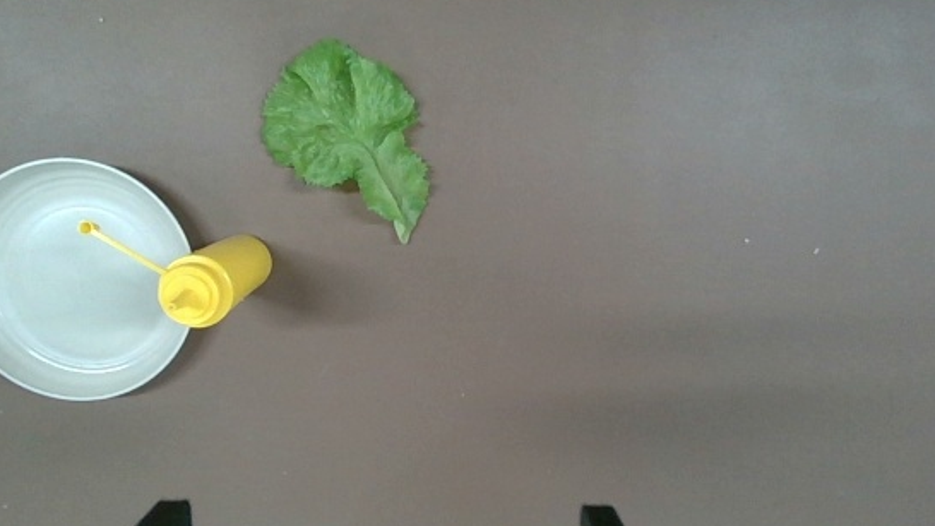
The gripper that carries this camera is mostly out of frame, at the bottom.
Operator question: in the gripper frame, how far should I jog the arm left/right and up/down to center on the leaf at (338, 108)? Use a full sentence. The in-plane displacement from the gripper axis to the leaf at (338, 108) amounts to 0.064 meters to the left and 0.152 meters up.
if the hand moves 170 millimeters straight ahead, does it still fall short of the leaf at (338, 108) yes
